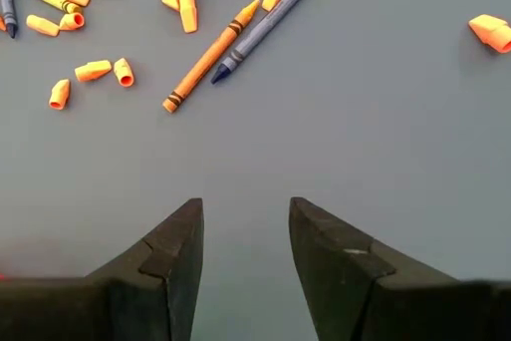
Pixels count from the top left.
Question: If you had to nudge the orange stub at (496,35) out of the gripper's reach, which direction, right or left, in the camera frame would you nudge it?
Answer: right

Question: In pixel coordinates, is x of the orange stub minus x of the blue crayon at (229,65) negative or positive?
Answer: positive

